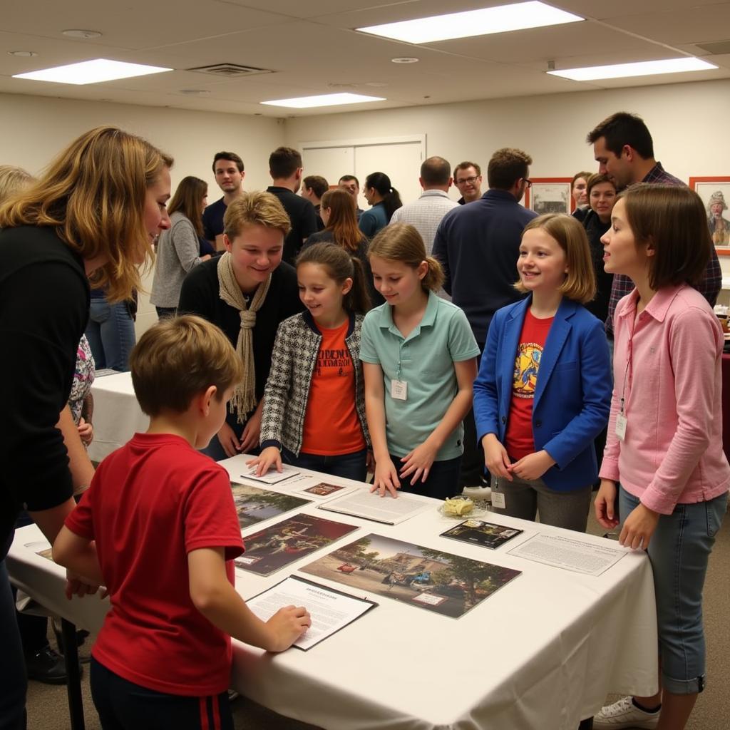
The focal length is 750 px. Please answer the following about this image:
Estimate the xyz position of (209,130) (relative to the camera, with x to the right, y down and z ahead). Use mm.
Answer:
(-1929, -2910, 9336)

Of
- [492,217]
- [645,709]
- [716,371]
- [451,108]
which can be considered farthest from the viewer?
[451,108]

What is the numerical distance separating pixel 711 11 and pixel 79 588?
4.30 meters

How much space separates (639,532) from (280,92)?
22.3 ft

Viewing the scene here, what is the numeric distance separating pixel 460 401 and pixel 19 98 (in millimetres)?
7071

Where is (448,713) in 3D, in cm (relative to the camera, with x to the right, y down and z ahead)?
(12, 52, 112)

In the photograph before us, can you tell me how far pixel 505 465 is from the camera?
2.06 meters

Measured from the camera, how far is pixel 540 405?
206cm

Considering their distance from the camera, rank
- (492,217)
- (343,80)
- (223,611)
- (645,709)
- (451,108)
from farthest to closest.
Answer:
(451,108) → (343,80) → (492,217) → (645,709) → (223,611)

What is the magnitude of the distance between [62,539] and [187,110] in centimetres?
858

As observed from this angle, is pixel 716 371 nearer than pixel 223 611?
No

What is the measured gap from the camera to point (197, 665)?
124 cm

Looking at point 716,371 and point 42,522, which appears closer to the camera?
point 42,522

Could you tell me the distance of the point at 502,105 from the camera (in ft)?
26.7

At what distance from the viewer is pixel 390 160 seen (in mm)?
9203

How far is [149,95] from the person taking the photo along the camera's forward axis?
25.2 feet

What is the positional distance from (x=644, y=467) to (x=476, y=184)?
4558 millimetres

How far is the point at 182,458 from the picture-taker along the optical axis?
1.24m

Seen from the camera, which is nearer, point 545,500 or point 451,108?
point 545,500

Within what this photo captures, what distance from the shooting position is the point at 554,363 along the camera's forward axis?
2.04 metres

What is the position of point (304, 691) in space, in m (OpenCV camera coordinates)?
(-0.10, 0.54, 1.25)

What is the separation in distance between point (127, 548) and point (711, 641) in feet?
7.23

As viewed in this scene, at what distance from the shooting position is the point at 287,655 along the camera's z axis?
1290 millimetres
